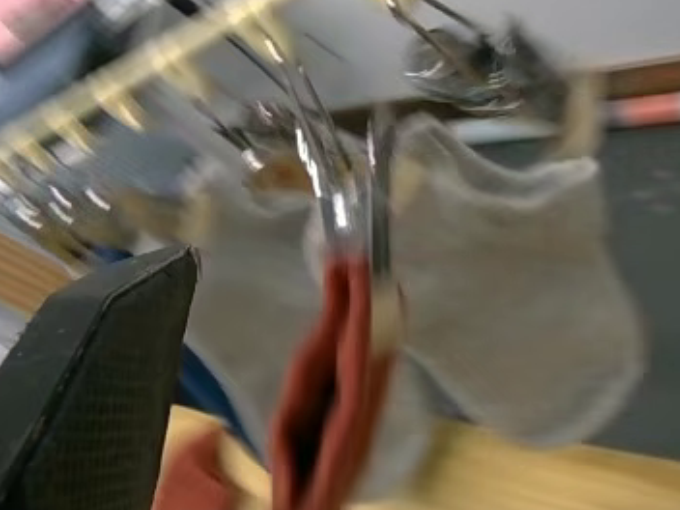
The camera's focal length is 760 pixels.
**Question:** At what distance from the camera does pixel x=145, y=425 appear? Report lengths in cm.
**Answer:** 8.8

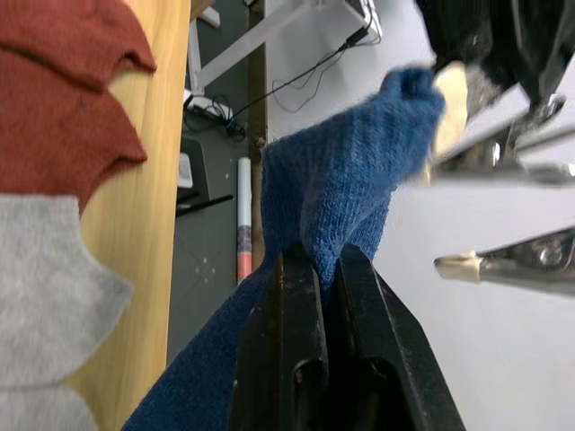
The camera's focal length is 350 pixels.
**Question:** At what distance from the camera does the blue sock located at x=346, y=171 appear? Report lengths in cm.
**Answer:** 7.7

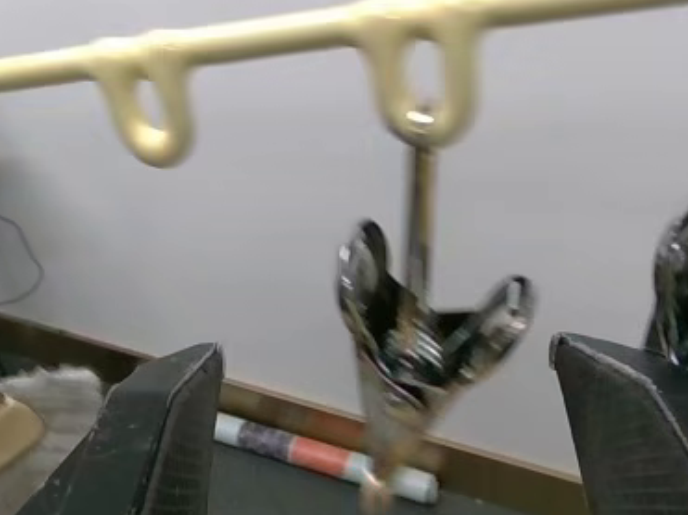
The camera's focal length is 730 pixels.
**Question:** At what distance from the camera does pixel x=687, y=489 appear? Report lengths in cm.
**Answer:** 7.0

